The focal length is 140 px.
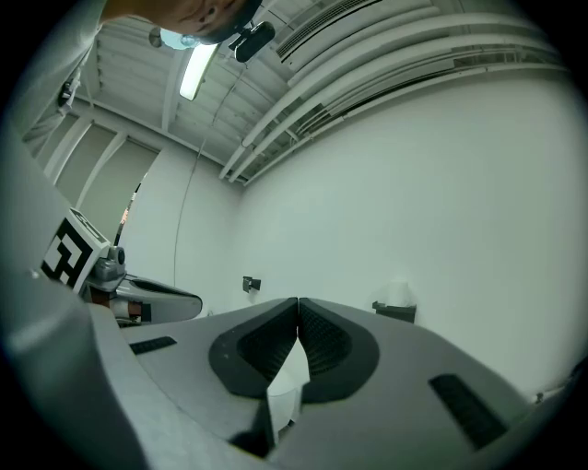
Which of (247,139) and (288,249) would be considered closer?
(288,249)

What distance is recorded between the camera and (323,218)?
91.9cm

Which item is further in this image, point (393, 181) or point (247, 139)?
point (247, 139)

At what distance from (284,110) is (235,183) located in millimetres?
1508

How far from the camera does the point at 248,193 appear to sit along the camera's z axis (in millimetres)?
2184

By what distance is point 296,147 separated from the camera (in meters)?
1.441

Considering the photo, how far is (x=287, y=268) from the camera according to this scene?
3.353 feet

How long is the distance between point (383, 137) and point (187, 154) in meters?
2.621

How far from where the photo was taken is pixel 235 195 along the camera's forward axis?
232.2cm

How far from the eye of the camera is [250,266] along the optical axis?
1.422 meters

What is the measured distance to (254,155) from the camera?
1.638 metres

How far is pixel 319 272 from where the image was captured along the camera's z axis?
81.8 centimetres

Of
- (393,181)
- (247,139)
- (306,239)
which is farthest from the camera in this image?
(247,139)

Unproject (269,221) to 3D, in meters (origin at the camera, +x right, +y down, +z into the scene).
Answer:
(-0.250, -0.137, 1.412)

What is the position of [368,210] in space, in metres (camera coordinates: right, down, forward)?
(0.408, -0.133, 0.704)

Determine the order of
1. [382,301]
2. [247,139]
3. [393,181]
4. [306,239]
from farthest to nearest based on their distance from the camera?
[247,139] > [306,239] > [393,181] > [382,301]

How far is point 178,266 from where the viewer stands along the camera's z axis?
4.891 feet

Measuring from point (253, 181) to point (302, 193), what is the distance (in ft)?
4.585

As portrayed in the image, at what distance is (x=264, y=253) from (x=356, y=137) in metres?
1.295

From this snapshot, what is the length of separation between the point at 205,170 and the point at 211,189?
345mm

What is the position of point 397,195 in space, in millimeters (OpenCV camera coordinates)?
(530, -198, 599)

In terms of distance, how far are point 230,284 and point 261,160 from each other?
6.556 ft
